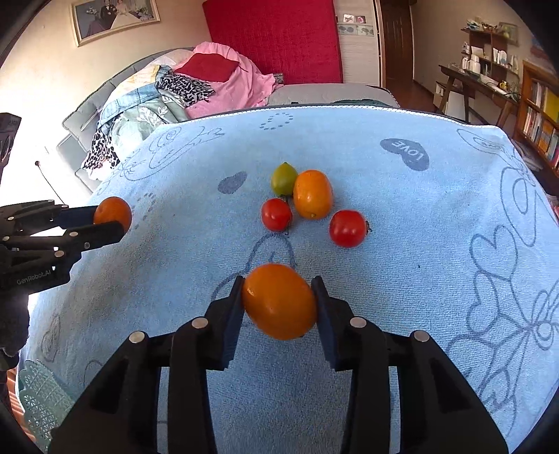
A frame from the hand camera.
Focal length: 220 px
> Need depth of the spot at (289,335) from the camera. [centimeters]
9.5 centimeters
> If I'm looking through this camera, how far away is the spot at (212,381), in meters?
0.114 meters
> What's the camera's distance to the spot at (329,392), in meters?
0.100 meters
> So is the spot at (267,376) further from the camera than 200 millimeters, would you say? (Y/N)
N
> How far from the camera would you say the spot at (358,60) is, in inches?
82.4 inches
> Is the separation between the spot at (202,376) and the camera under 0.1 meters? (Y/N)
Y
